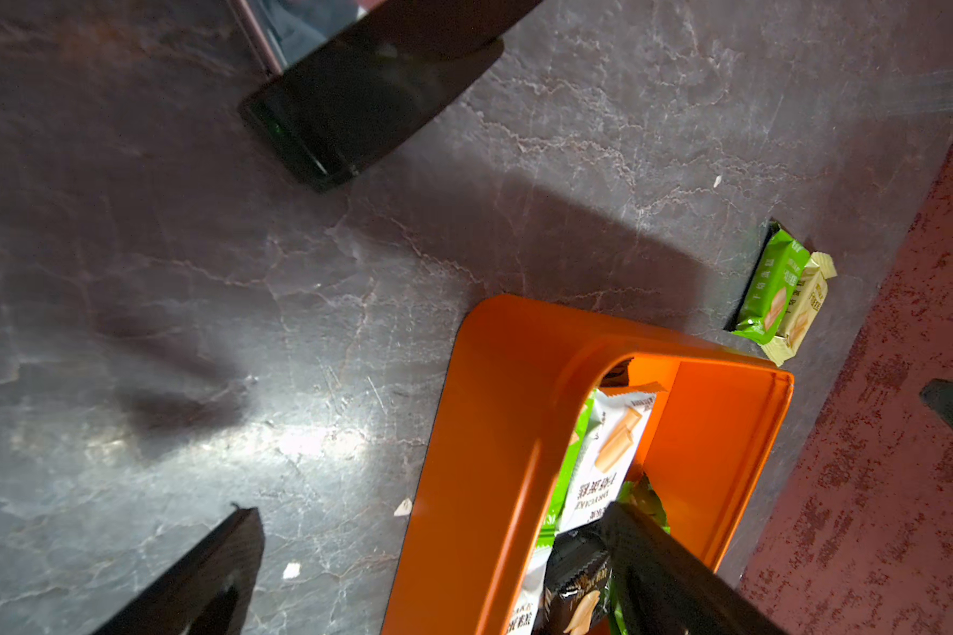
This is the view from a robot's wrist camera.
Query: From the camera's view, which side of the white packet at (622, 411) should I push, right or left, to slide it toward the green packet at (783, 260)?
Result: left
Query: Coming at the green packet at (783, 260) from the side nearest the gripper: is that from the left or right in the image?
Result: left
